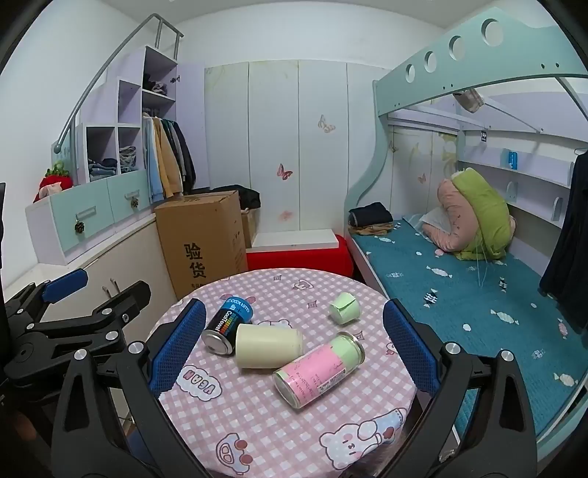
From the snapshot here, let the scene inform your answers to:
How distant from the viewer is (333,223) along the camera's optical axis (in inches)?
75.67

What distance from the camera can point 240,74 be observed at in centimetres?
144.7

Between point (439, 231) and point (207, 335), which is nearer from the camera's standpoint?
point (207, 335)

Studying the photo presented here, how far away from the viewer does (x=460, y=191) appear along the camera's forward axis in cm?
123.3

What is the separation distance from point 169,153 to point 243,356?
141.4 centimetres

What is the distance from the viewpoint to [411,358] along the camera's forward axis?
3.03 inches

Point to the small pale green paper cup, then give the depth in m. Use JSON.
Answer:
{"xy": [344, 308], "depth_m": 0.420}

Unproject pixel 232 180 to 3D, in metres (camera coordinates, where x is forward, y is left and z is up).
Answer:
(1.769, 0.507, 0.463)

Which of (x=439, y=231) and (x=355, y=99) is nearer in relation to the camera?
(x=439, y=231)

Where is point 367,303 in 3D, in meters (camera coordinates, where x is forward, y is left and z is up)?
(0.499, -0.172, -0.157)

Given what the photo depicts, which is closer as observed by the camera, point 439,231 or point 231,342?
point 231,342

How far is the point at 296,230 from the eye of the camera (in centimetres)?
193.3

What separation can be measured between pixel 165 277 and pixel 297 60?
1.873 m

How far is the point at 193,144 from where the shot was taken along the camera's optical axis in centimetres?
157.1

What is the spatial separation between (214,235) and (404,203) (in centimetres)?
159.1

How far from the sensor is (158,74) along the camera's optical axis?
4.213ft

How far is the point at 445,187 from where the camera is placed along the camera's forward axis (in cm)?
136.2

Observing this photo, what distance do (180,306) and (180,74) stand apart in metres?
1.833
